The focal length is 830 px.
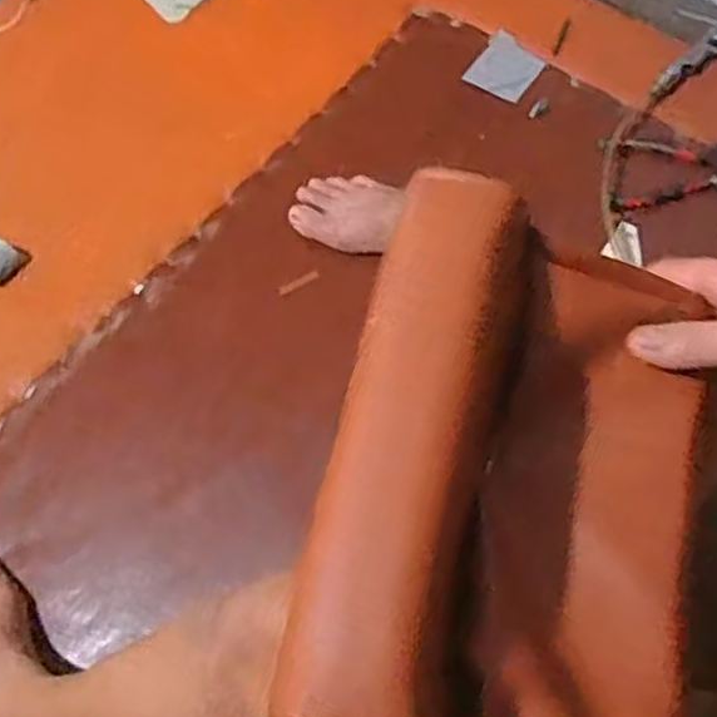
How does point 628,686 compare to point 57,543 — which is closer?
point 628,686

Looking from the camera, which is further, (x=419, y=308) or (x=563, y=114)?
(x=563, y=114)

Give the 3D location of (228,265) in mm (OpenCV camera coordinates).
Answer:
(-145, -104, 977)

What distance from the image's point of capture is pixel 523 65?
1026 millimetres

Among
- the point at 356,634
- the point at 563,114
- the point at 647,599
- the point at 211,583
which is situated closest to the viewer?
the point at 356,634

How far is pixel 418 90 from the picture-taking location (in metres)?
1.040

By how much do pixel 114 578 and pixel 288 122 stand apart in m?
0.591

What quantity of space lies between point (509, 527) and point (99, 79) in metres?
0.963

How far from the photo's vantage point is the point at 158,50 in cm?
115.6

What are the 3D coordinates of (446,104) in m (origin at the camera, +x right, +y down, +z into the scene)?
(0.109, -0.304, 1.024)

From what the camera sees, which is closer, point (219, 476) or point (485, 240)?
point (485, 240)

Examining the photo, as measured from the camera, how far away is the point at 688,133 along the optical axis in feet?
3.106

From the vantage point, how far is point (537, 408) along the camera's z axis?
15.86 inches

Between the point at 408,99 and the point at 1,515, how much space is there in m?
0.659

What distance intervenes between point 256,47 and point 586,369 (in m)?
0.872

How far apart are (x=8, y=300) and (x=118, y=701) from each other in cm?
59.6

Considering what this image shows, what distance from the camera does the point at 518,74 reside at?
1023 mm

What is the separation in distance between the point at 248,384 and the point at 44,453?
0.759 feet

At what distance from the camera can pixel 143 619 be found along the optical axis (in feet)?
2.616

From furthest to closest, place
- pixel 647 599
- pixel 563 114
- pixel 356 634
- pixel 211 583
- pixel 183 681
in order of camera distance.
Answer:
pixel 563 114, pixel 211 583, pixel 183 681, pixel 647 599, pixel 356 634

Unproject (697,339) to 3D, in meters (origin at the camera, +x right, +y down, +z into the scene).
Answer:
(0.169, -0.009, 0.405)

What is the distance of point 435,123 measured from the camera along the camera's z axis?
101.3cm

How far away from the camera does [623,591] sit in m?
0.379
